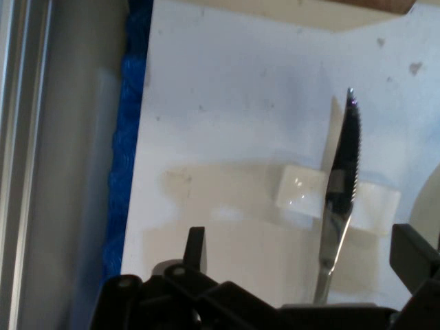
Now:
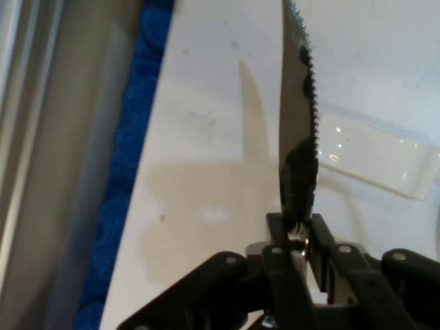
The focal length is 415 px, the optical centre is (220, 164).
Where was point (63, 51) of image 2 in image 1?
[50, 116]
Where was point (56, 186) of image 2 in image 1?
[58, 237]
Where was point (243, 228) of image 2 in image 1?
[228, 275]
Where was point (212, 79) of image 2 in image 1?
[184, 140]
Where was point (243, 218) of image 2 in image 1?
[226, 265]
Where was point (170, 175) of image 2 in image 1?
[156, 231]
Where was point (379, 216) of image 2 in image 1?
[350, 254]
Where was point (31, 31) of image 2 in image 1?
[16, 107]
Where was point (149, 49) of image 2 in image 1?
[133, 94]
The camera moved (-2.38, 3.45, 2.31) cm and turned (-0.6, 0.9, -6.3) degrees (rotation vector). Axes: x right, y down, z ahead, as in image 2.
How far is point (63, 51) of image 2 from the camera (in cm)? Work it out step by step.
Match in image 1: (50, 116)
Lens distortion: small
Corrected for the turn = (50, 116) rotated by (0.6, -0.9, 6.3) degrees = (49, 92)
Parallax in y = 92 - 51 = 41 px
Pixels from centre = 92 - 164 = -72 px
Depth = (focal length * move down - pixels from centre * move ahead) / parallax = (415 * 3.45 - (-72) * 2.31) / 41 = (1431.75 - (-166.32)) / 41 = 1598.07 / 41 = 39.0 cm
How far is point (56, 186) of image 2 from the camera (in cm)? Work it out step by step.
Match in image 1: (58, 237)
Lens distortion: small
Corrected for the turn = (58, 237) rotated by (0.6, -0.9, 6.3) degrees = (44, 214)
Parallax in y = 214 - 186 = 28 px
Pixels from centre = 214 - 164 = 50 px
Depth = (focal length * move down - pixels from centre * move ahead) / parallax = (415 * 3.45 - 50 * 2.31) / 28 = (1431.75 - 115.5) / 28 = 1316.25 / 28 = 47.0 cm
